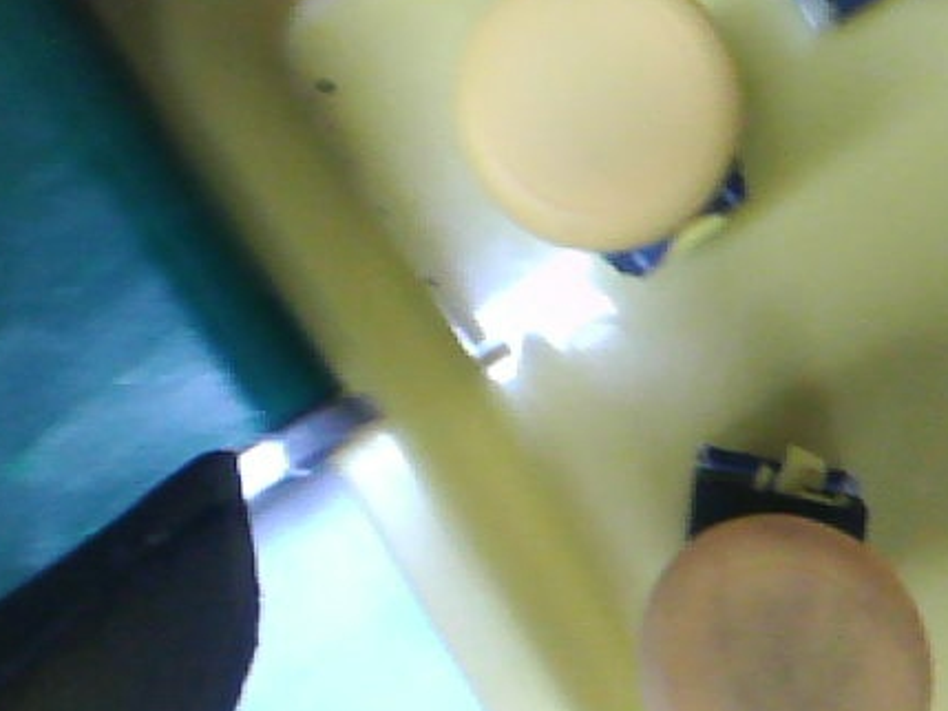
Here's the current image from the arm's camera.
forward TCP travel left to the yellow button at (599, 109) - 4.1 cm
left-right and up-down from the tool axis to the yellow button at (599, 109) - left 0.3 cm, up 3.5 cm
